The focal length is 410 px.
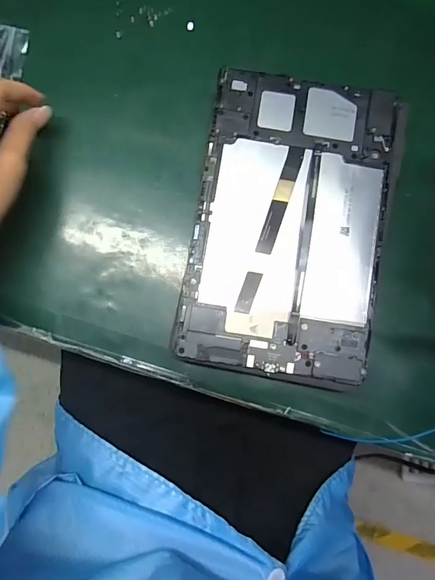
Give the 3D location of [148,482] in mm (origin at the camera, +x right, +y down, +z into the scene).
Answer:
(-73, 203, 427)

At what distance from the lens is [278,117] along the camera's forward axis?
13.22 inches

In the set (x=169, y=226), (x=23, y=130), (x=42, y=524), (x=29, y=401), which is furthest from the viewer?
(x=29, y=401)

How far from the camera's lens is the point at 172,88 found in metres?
0.365

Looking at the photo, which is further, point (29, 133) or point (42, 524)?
point (42, 524)

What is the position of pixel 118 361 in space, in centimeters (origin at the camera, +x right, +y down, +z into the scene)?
(-8.3, 6.0, 34.0)

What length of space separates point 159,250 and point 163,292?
37 millimetres

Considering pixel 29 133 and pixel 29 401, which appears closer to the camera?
pixel 29 133

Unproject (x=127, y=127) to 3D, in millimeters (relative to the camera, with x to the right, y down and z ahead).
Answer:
(-79, -144, 359)

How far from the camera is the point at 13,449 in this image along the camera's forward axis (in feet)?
2.467

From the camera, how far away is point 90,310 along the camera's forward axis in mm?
341

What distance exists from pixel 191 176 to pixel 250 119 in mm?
69

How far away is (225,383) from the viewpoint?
34.2 centimetres

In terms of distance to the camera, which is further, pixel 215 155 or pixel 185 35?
pixel 185 35

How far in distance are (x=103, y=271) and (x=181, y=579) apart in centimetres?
25.0

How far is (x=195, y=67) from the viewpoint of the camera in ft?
1.204

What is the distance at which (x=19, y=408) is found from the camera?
766mm

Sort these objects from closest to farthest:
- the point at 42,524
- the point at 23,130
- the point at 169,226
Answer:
the point at 23,130 < the point at 169,226 < the point at 42,524

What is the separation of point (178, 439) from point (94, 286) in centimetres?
23.6

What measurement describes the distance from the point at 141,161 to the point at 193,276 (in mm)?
119

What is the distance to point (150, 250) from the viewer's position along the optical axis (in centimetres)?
35.2

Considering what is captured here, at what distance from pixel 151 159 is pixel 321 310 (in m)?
0.197

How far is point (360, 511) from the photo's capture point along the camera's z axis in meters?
1.039
